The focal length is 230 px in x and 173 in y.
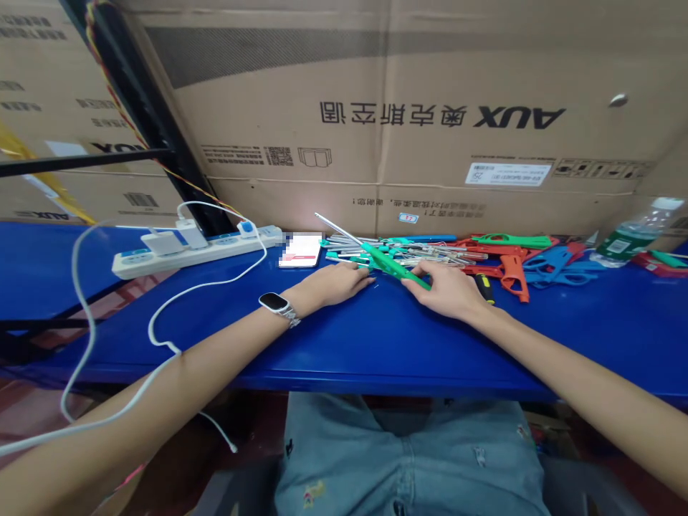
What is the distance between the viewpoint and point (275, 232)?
54.7 cm

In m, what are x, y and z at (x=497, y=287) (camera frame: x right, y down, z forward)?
(0.267, 0.069, 0.364)

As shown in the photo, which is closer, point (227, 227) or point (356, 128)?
point (356, 128)

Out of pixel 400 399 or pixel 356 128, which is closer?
pixel 356 128

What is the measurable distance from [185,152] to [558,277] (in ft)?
2.47

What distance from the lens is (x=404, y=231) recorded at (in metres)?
0.54

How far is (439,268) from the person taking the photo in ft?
1.00

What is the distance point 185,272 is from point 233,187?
0.25 meters

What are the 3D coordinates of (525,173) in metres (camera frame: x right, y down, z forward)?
(0.337, -0.208, 0.381)

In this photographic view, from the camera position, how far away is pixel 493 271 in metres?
0.40

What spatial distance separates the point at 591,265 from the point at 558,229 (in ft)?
0.41

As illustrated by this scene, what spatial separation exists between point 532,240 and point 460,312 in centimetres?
33.4

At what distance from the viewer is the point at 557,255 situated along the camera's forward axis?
0.41 meters

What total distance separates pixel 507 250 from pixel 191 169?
67.5cm

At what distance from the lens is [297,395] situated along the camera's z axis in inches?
18.52

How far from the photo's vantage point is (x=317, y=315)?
353 millimetres

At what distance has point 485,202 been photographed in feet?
1.47

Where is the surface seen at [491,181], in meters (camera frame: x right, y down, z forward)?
(0.285, -0.196, 0.407)

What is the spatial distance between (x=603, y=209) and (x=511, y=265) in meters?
0.28

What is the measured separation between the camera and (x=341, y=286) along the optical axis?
0.33 m
